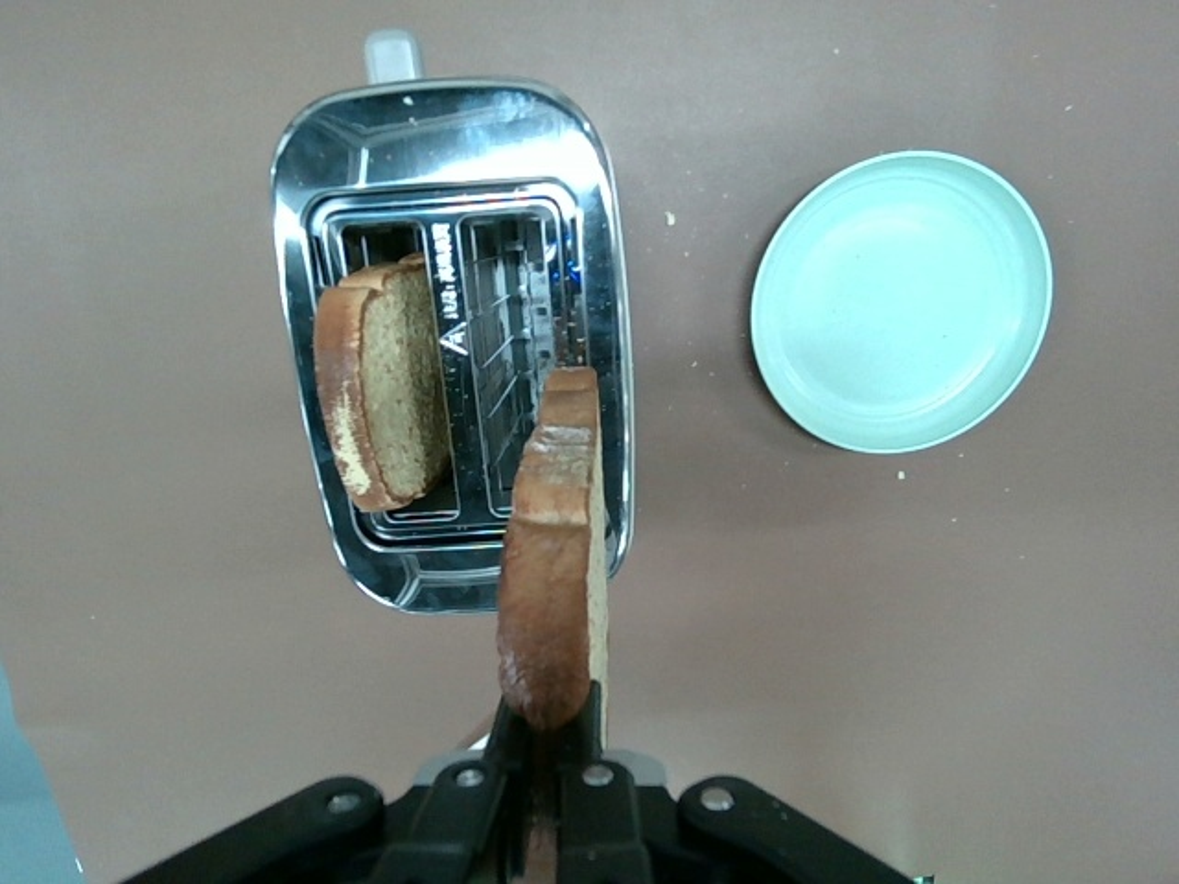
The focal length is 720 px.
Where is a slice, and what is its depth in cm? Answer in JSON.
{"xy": [378, 360], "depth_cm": 29.5}
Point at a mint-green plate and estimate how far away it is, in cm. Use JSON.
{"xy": [903, 290], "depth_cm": 48.5}
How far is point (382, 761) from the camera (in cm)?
61.0
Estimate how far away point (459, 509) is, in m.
0.345
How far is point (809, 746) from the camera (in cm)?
60.6
